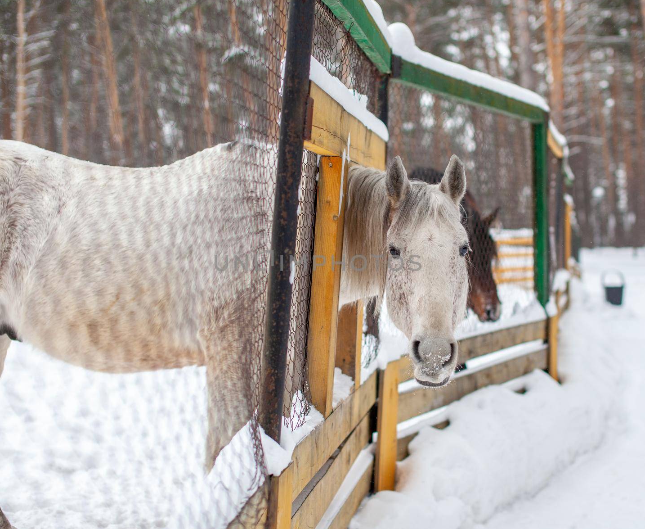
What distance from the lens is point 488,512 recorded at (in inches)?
109

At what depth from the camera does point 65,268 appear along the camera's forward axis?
84.8 inches

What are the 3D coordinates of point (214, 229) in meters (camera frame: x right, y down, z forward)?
(-0.49, -0.16, 2.17)

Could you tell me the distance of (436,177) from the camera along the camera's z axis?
4.09m

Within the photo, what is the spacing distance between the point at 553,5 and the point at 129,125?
42.6 feet

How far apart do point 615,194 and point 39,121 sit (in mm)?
25348

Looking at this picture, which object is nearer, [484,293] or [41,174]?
[41,174]

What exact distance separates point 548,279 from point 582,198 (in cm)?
2693

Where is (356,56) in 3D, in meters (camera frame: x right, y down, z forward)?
(0.17, -1.04, 2.38)

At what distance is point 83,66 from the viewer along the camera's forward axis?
9.55m

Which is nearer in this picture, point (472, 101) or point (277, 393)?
point (277, 393)

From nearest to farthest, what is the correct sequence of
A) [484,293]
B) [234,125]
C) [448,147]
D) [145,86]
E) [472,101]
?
[234,125] → [472,101] → [484,293] → [448,147] → [145,86]

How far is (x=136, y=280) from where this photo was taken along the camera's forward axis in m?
2.14

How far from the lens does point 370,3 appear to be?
2199mm

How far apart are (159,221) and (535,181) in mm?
3485

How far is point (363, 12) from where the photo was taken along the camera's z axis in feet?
6.74

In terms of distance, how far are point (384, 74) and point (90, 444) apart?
3055 mm

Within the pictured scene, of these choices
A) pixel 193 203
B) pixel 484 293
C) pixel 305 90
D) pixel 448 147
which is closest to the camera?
pixel 305 90

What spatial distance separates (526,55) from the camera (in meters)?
10.3

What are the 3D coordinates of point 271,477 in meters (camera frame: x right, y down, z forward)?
(-0.14, 0.60, 1.34)

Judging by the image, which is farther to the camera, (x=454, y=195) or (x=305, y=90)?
(x=454, y=195)

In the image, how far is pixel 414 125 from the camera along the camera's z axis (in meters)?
5.18

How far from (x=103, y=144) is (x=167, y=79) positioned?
3.88m
